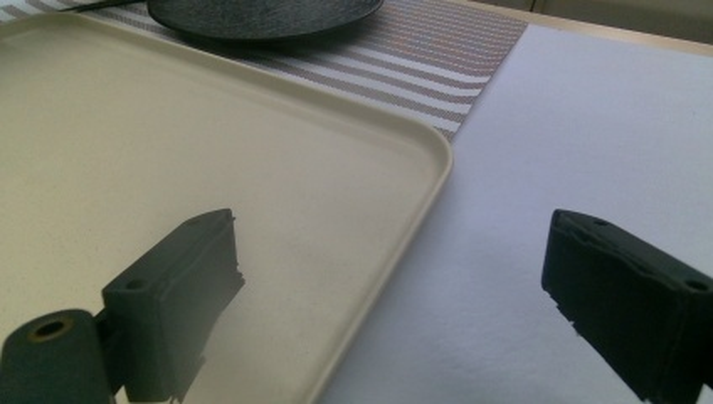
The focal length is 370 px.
| nearest pick (the white table located at 587,127, the spot at pixel 612,276) | the spot at pixel 612,276 |
| the tray located at 211,142–the spot at pixel 481,53 distance | 21.9 cm |
| the spot at pixel 594,366 to the white table located at 587,127 straight line | 15.6 cm |
| the spot at pixel 421,17 ↔ the spot at pixel 115,310 distance | 34.7 cm |
